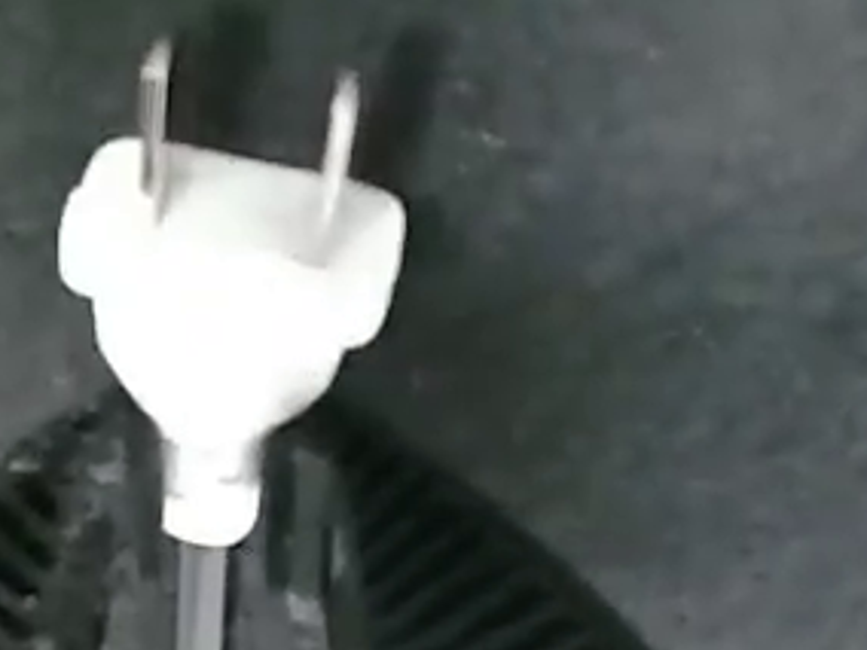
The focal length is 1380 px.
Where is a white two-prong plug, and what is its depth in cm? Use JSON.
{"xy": [236, 273], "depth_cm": 10.2}
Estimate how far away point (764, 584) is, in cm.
13.1
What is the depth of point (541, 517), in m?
0.128
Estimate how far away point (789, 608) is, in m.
0.133
